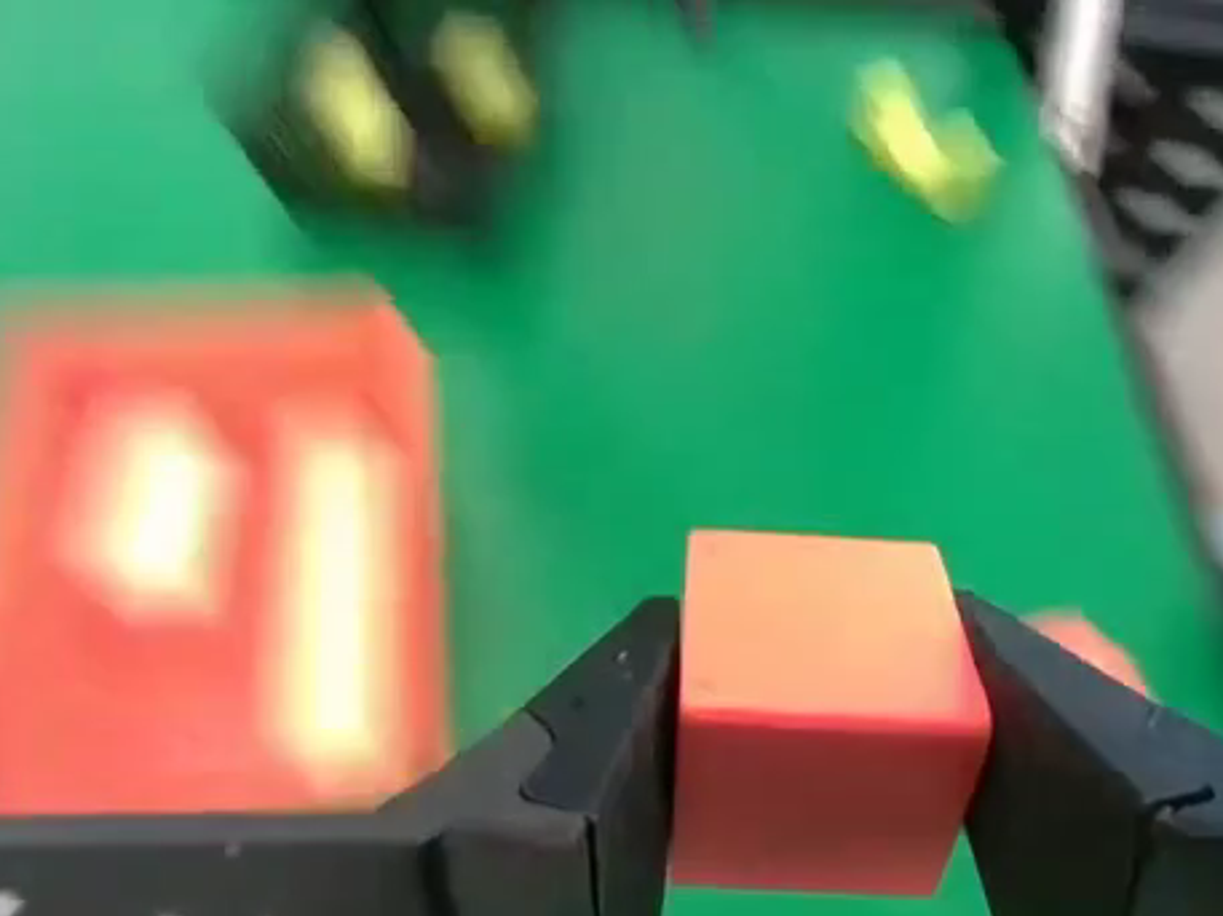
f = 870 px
Question: Find the depth of the red block.
Answer: around 0.082m

Question: Exceeds 0.02m in width: the red block?
Answer: yes

